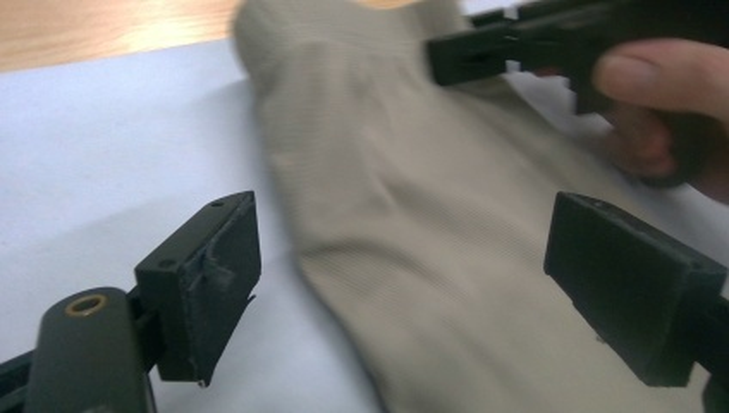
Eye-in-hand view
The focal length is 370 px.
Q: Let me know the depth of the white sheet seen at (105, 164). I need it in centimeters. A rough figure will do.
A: I'd estimate 13 centimeters.
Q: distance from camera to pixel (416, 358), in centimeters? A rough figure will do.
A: Approximately 13 centimeters.
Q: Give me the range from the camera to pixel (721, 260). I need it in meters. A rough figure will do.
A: 0.21 meters from the camera.
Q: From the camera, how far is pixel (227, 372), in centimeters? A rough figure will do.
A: Depth: 11 centimeters.
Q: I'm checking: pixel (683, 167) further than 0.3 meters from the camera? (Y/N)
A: N
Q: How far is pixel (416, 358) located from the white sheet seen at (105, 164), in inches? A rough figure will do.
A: Approximately 5 inches.
